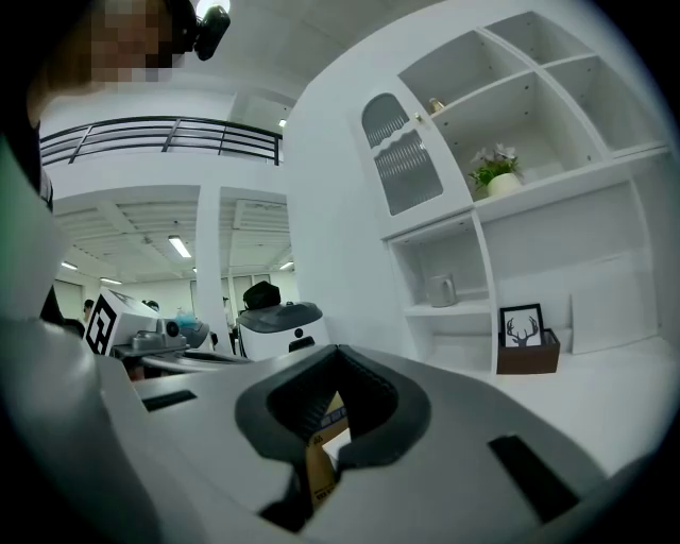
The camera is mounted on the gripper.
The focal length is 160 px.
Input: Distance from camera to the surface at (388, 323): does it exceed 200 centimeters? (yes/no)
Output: No
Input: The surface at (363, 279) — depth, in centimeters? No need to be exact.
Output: About 96 centimeters.
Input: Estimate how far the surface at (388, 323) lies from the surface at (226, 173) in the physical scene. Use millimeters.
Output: Around 2160 millimeters, point to point.
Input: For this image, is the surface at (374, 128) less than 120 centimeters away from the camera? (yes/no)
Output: Yes
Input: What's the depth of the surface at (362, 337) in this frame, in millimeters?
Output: It's 997 millimeters away.
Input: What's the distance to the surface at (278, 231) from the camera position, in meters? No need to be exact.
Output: It's about 3.19 meters away.
